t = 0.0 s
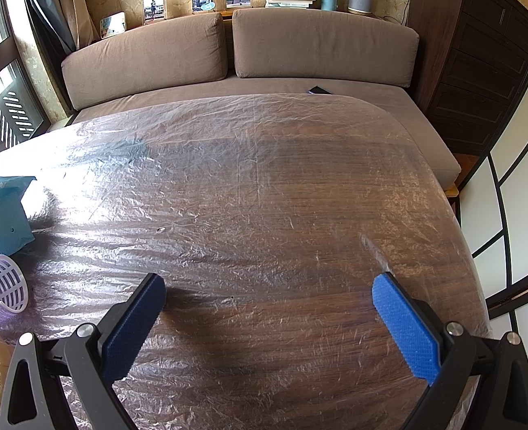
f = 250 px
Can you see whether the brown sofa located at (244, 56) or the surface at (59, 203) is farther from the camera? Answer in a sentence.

The brown sofa located at (244, 56) is farther.

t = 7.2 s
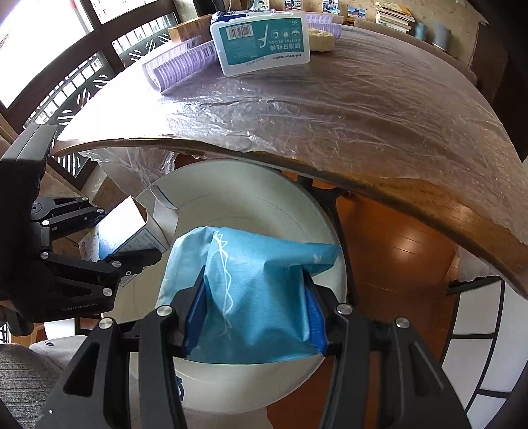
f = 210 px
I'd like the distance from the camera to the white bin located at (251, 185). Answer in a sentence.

Its depth is about 24.5 centimeters.

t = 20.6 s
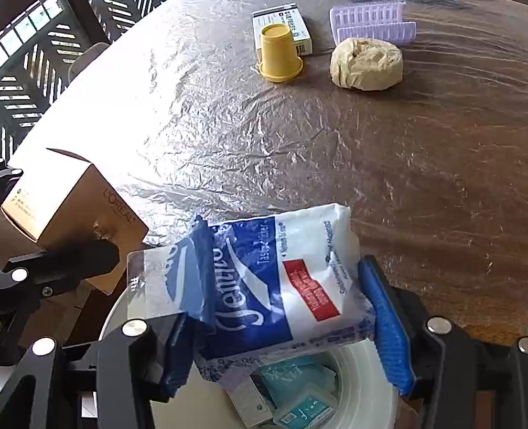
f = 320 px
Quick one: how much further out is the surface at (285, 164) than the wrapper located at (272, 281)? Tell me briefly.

Roughly 10.4 centimeters.

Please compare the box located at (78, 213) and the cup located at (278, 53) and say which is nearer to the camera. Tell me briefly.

The box.

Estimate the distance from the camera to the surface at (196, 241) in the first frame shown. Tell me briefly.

Approximately 12.8 centimeters.

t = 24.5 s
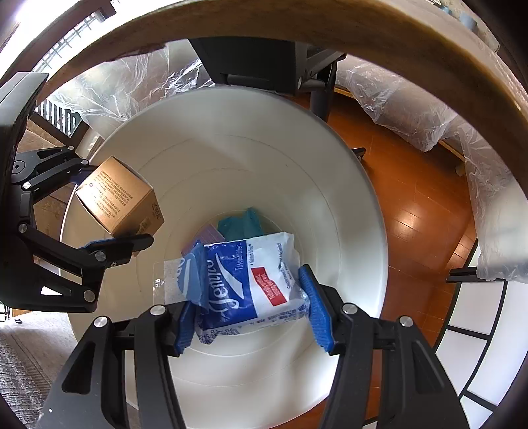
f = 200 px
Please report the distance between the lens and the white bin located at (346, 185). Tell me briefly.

Approximately 12.3 centimeters.

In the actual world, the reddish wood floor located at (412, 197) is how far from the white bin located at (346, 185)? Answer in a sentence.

My estimate is 98.9 centimeters.

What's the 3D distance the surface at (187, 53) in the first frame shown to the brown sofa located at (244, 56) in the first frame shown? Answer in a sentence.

My estimate is 26.8 centimeters.

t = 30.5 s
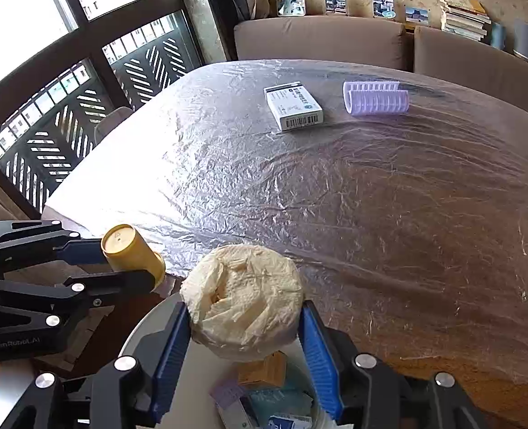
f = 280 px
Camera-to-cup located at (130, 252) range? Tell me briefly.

14.7 centimeters, roughly.

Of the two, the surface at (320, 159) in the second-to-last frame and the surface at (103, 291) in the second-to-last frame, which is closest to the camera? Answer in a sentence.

The surface at (320, 159) in the second-to-last frame is closest.

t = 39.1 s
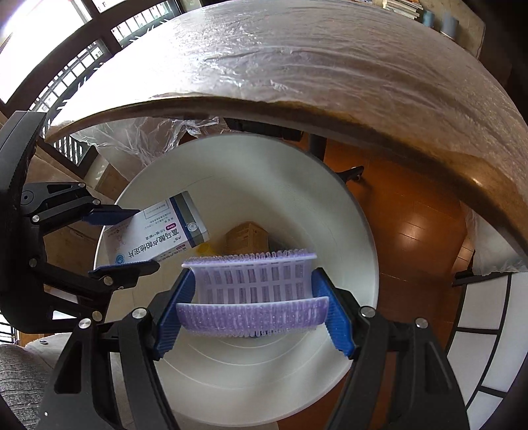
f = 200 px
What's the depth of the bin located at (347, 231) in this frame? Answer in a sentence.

It's 15.9 centimeters away.

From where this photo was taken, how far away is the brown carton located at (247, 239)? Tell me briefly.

Roughly 31.6 centimeters.

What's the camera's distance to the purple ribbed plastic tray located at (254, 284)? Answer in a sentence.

I'd say 10.8 centimeters.

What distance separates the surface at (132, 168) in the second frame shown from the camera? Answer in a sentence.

It's 44.3 centimeters away.

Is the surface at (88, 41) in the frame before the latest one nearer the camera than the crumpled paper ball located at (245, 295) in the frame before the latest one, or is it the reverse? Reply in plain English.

The crumpled paper ball located at (245, 295) in the frame before the latest one, I think.

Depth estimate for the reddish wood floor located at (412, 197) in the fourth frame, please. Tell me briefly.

Around 78.8 centimeters.

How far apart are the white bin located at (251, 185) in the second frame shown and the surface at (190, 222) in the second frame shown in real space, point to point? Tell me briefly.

roughly 11.8 centimeters

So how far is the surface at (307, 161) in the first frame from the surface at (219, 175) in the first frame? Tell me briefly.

Just about 5.6 centimeters.

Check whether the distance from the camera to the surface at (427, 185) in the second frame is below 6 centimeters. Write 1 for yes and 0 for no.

0

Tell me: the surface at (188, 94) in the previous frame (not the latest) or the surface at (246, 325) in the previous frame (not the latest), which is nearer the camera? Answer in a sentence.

The surface at (246, 325) in the previous frame (not the latest) is the nearer one.

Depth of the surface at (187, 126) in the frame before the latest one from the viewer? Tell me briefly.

About 35.6 centimeters from the camera.

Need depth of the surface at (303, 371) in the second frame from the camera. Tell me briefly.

13.6 centimeters or so.

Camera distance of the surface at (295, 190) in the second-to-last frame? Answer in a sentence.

The surface at (295, 190) in the second-to-last frame sits about 23.9 centimeters away.

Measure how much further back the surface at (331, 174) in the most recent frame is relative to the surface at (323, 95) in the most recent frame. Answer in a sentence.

The surface at (331, 174) in the most recent frame is farther by 9.3 centimeters.

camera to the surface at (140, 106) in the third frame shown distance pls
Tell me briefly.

Roughly 28.8 centimeters.

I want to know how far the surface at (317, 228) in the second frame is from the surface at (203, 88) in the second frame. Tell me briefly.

Roughly 16.8 centimeters in a straight line.

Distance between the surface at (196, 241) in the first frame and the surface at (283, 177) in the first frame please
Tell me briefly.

Roughly 6.4 centimeters in a straight line.

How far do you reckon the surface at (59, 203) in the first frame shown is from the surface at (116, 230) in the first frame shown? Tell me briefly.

Approximately 7.2 centimeters.

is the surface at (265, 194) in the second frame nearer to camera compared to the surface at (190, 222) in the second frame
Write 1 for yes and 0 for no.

1

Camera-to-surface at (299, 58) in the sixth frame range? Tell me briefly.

Approximately 7.3 centimeters.

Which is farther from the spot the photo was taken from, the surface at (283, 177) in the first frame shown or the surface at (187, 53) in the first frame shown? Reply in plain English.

Looks like the surface at (187, 53) in the first frame shown.

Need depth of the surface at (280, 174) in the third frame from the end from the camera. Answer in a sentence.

It's 19.2 centimeters away.

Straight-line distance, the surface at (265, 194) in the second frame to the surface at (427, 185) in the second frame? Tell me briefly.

Best guess: 18.2 centimeters.

